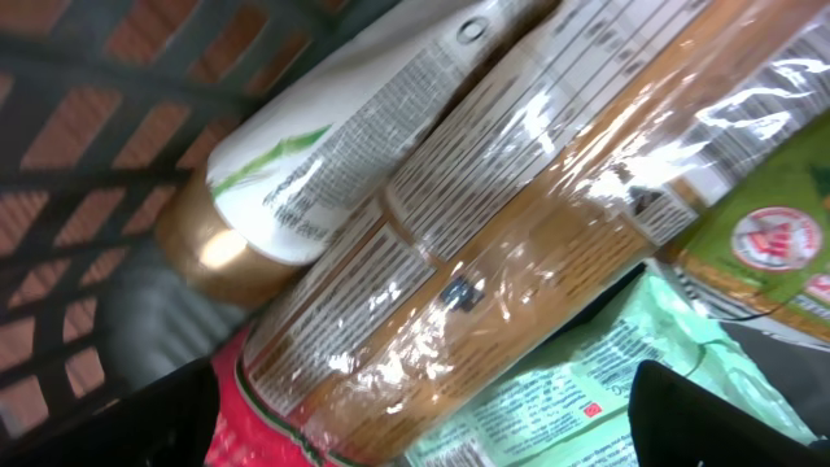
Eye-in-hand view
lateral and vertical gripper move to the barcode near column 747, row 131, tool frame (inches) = right: 2.9, then up: 2.1
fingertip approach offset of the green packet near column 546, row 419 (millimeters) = 40
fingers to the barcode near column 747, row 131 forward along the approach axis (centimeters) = 2.1
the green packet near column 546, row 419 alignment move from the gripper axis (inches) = right: 1.9, then down: 2.3
